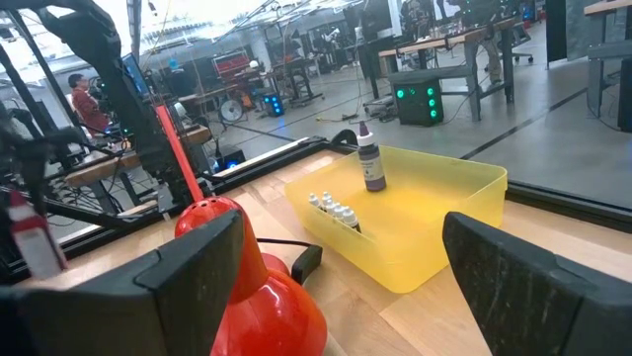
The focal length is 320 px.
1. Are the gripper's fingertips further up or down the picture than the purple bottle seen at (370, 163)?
down
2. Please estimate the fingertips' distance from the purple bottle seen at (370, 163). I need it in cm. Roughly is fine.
42 cm
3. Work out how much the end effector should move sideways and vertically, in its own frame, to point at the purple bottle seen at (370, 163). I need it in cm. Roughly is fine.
8 cm right and 10 cm down
